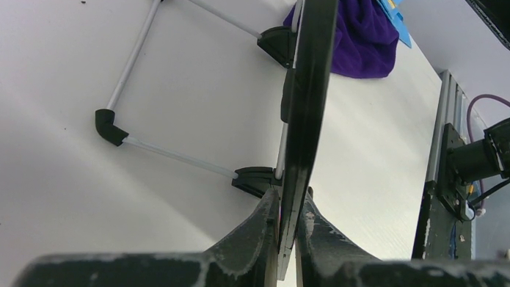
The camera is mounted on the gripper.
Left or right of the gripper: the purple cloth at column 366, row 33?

right

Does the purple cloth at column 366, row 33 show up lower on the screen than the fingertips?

No

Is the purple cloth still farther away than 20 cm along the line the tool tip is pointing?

Yes

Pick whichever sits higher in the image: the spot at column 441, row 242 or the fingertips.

The fingertips

